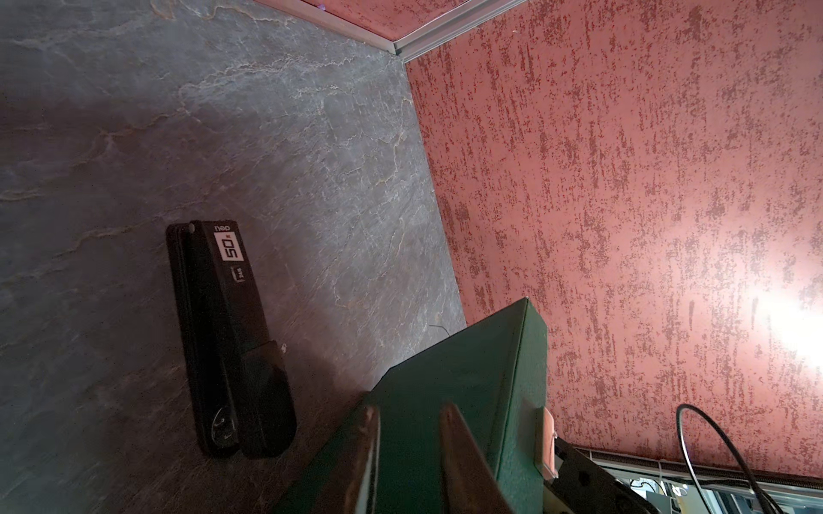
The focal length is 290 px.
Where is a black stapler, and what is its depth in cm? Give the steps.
Pixel: (238, 384)
Edges: (183, 346), (268, 332)
Size in pixels = √((268 − 183)² + (346 − 332)²) = 86 px
Physical size ≈ 5.7 cm
Depth = focal length × physical size ÷ size in pixels = 290 × 5.7 ÷ 86 = 19.2 cm
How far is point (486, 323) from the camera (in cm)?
24.7
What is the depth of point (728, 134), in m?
0.464
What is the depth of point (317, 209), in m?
0.313
